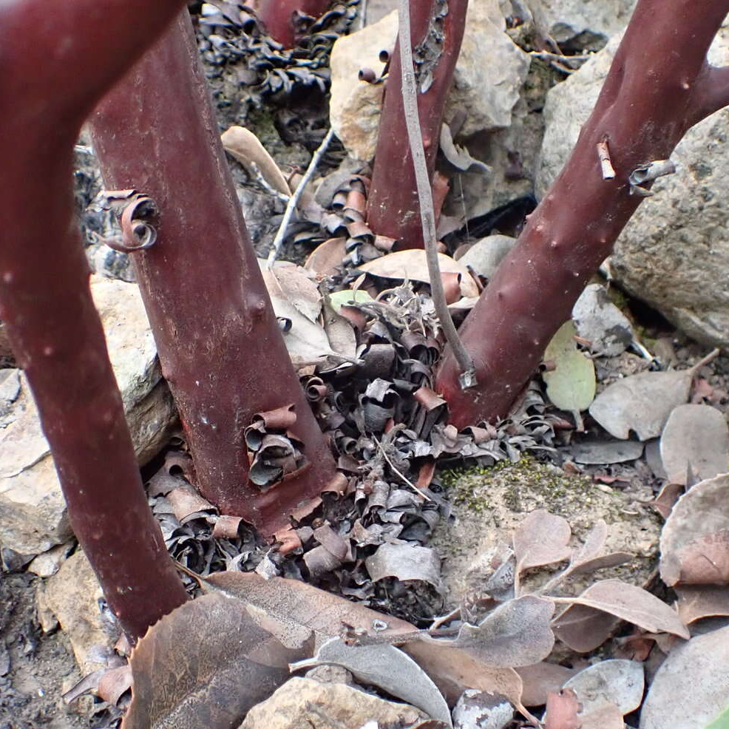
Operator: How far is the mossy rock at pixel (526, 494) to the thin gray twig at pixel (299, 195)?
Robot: Close to 6.6 in.
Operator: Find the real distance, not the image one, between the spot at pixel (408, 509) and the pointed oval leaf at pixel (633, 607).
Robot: Estimated: 3.2 in.
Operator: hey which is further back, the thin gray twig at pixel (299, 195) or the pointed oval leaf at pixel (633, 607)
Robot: the thin gray twig
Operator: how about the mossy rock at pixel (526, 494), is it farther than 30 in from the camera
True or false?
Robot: false
